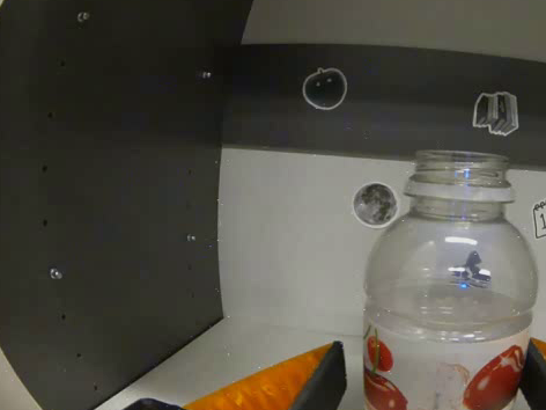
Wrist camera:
(1) Camera distance of the spot at pixel column 169, row 109?
[A] 27.4cm [B] 43.3cm
Solution: A
(2) Is it more than 23cm from the camera to the spot at pixel column 294, row 387?
[A] Yes [B] No
Solution: B
(3) If you measured from the camera, how much farther would the spot at pixel column 544, row 235 be than the spot at pixel column 462, row 233?
[A] 16.2cm [B] 26.8cm [C] 9.8cm [D] 5.9cm
Solution: A
(4) Camera-to-spot at pixel column 432, row 383 range?
[A] 9.7cm [B] 16.0cm [C] 5.9cm
Solution: A
(5) Estimate depth: the spot at pixel column 336, row 152.
[A] 65.4cm [B] 132.4cm [C] 32.3cm
Solution: C
(6) depth of the spot at pixel column 223, row 328
[A] 74.6cm [B] 36.9cm [C] 18.2cm
Solution: B
